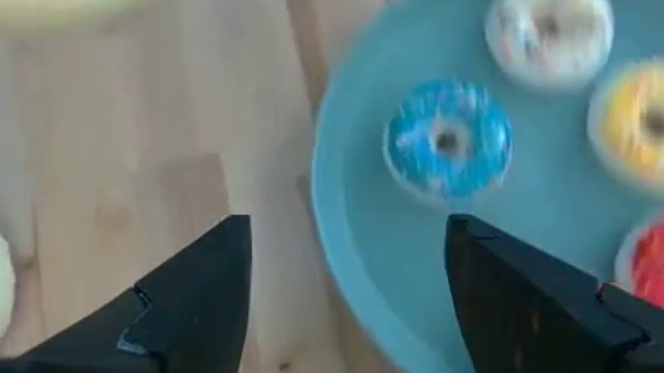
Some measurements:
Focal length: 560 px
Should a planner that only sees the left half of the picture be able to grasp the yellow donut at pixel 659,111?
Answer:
no
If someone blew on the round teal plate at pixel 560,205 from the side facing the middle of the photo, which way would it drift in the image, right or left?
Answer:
right
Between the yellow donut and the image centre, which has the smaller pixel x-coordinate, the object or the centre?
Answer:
the centre
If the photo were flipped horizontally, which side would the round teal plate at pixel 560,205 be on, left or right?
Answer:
left
